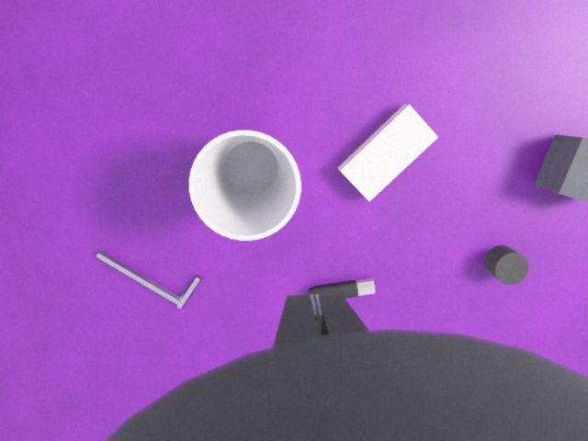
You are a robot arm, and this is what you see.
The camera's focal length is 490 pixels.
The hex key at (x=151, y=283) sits 0.416 m from the camera.
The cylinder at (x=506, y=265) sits 0.408 m from the camera.
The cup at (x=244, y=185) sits 0.401 m from the camera.
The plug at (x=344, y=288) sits 0.418 m from the camera.
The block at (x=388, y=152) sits 0.386 m from the camera.
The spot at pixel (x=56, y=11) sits 0.368 m from the camera.
